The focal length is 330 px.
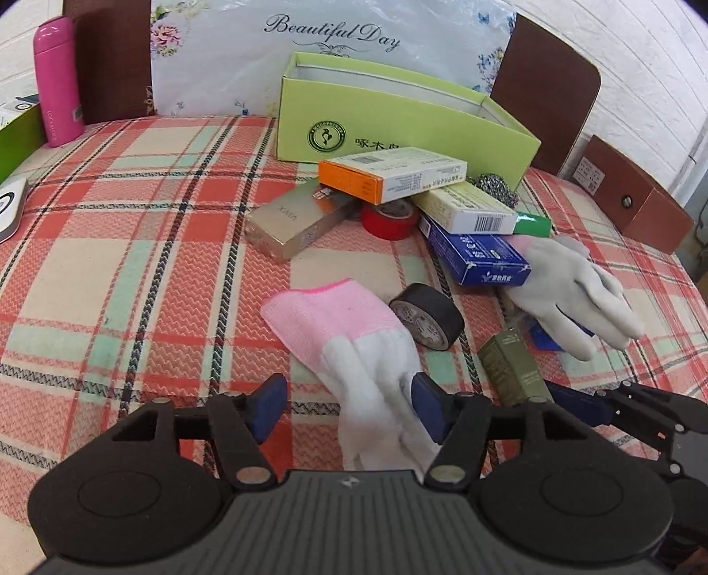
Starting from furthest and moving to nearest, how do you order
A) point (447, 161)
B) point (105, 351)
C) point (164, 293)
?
point (447, 161) → point (164, 293) → point (105, 351)

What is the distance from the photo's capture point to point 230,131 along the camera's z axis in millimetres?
333

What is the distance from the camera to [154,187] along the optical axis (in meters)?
0.248

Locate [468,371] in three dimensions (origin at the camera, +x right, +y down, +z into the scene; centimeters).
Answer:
(7.7, 4.6, 19.8)

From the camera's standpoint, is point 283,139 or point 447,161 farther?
point 283,139

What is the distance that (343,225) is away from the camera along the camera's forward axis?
263 millimetres

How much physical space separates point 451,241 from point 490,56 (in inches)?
13.93

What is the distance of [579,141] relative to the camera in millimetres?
472

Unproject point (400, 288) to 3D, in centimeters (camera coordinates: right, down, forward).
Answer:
(3.6, -0.8, 23.1)

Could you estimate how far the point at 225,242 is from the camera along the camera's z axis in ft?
0.743

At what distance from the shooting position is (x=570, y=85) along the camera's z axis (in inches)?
14.34

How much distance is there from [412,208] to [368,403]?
0.178 meters

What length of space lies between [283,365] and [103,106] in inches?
19.15

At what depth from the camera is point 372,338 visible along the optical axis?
0.542 ft

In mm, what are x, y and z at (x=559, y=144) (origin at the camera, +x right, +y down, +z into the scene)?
(380, -280, 457)

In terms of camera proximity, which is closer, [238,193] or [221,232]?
[221,232]

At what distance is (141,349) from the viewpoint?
162mm

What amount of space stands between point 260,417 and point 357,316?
0.091 meters

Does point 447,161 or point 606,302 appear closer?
point 606,302

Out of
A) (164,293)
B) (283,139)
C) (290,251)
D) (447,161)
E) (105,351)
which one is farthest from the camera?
(283,139)

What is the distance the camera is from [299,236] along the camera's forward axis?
219mm

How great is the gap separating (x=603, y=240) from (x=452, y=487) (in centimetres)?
50.4

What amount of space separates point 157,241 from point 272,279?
0.317 feet
